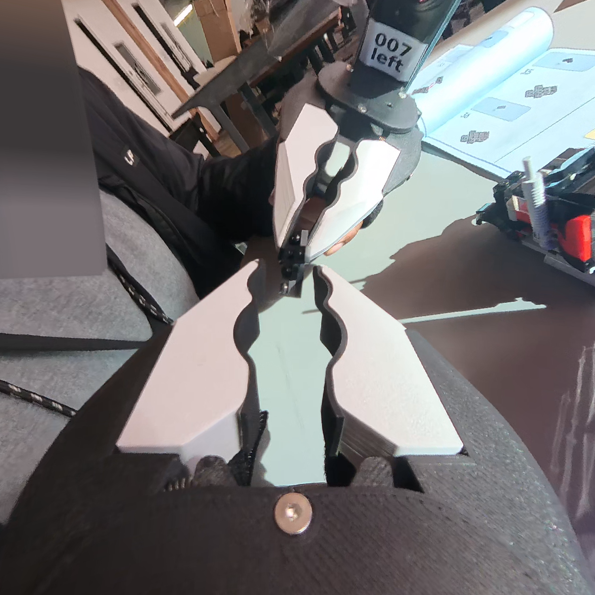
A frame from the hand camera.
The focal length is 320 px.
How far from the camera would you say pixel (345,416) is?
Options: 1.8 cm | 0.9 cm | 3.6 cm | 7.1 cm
7.1 cm

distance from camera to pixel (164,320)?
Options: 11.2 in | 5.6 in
11.2 in

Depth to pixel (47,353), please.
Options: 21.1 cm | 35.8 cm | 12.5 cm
21.1 cm

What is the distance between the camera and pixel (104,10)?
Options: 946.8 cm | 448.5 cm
448.5 cm

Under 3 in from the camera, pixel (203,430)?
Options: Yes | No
Yes

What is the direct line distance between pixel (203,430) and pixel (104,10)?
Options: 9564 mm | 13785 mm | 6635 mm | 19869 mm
6635 mm

